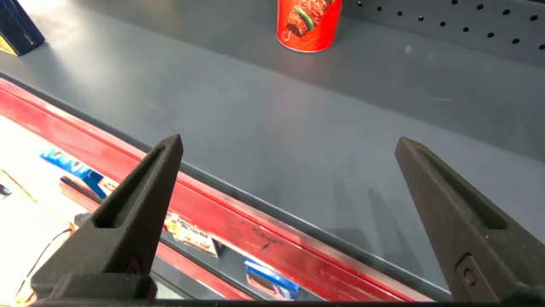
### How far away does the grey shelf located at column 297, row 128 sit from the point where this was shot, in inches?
9.8

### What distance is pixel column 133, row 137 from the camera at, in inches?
9.7

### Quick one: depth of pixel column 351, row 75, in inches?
11.3

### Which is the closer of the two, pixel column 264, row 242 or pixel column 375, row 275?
pixel column 375, row 275

